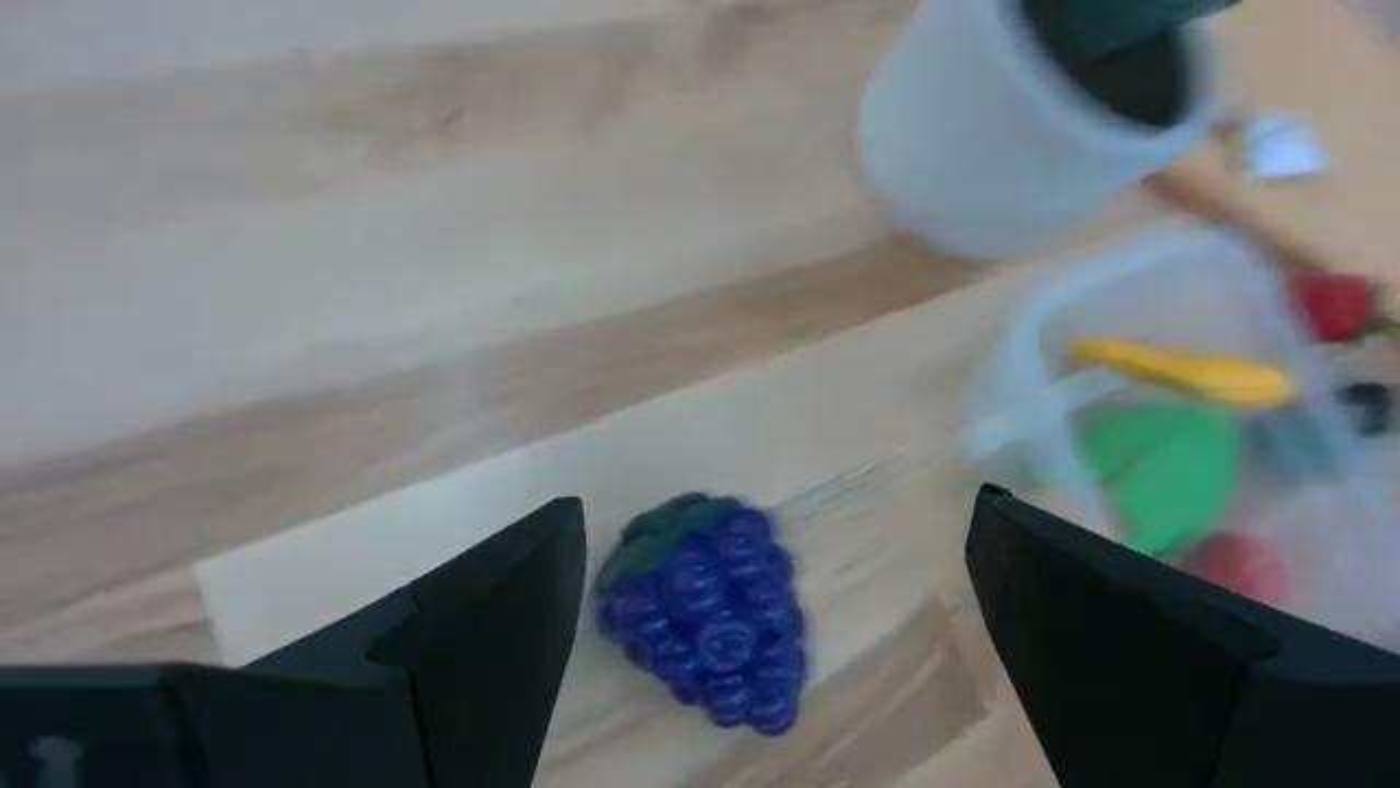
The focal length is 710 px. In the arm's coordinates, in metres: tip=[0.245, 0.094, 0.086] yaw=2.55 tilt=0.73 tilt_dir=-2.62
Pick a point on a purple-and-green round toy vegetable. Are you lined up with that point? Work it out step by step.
Purple-and-green round toy vegetable: at (696, 592)
Where the gripper would land, going straight down: (658, 555)
Gap right in the image ≈ 0.008 m
Gap up in the image ≈ -0.008 m
Image right, in the arm's axes = (cos(yaw), sin(yaw)) = (cos(2.55), sin(2.55)) = (-0.830, 0.558)
Image up, in the arm's axes = (-sin(yaw), cos(yaw)) = (-0.558, -0.830)
Move = gap right × image right + gap up × image up = 0.008 × (-0.830, 0.558) + (-0.008) × (-0.558, -0.830) = (-0.002, 0.011) m
New position = tip + move = (0.245, 0.094) + (-0.002, 0.011) = (0.243, 0.105) m
Length of the move = √((-0.002)² + 0.011²) = 0.011 m
Lined up (within 0.02 m)? 0.011 < 0.02, so yes
